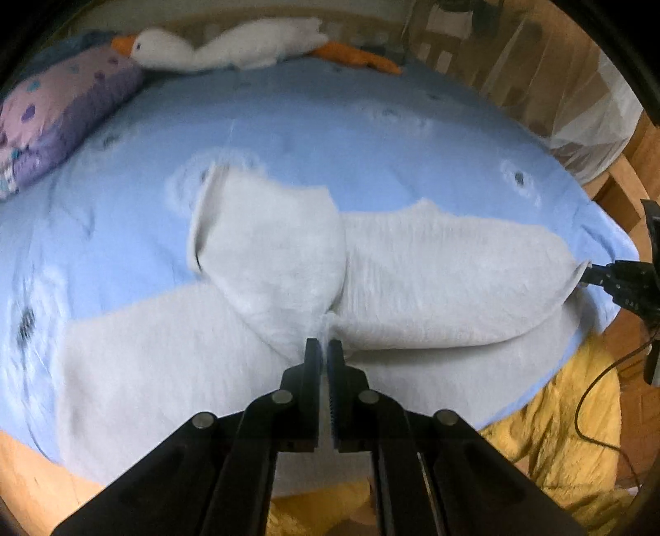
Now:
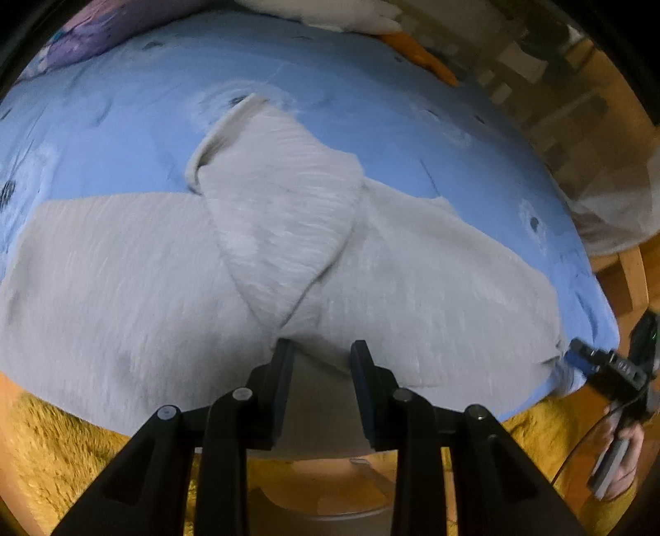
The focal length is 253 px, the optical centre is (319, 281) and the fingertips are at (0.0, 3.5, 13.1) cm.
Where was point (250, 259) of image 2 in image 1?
[268, 312]
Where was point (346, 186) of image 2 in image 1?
[329, 226]
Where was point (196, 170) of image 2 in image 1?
[196, 257]
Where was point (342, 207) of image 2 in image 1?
[332, 245]
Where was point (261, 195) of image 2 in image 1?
[258, 258]
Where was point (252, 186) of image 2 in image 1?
[248, 253]
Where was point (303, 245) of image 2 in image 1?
[309, 286]
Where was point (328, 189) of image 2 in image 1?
[315, 233]
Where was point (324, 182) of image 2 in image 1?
[309, 228]
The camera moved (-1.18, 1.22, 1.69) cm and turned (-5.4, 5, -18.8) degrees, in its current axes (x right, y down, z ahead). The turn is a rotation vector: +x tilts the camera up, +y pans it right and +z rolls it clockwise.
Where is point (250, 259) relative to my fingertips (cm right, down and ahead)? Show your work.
Same point in image 1: (268, 312)
Lens distortion: small
With the camera's turn undone = (268, 312) rotated by (5.4, -5, 18.8) degrees = (242, 267)
Parallax in x = 242 - 250 = -8 px, too small to triangulate
Estimated depth ~ 13.6 cm
Right of the camera = (x - centre x) * depth / focal length = (250 - 319) * 13.6 / 253 = -3.7 cm
Down from the camera = (y - centre y) * depth / focal length = (259 - 281) * 13.6 / 253 = -1.2 cm
From the fingertips = (right, down, depth) - fingertips = (-3.7, -1.2, 13.6) - (0.0, 3.5, 13.1) = (-3.7, -4.7, 0.5) cm
Is that point where the fingertips would close? no
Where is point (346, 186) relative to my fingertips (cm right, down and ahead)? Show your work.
Same point in image 1: (329, 226)
Lens distortion: too large to triangulate
Estimated depth ~ 16.5 cm
Right of the camera ~ 1.8 cm
Down from the camera ~ -6.5 cm
From the fingertips = (right, down, depth) - fingertips = (1.8, -6.5, 16.5) - (0.0, 3.5, 13.1) = (1.8, -10.0, 3.4) cm
Is that point where the fingertips would close? no
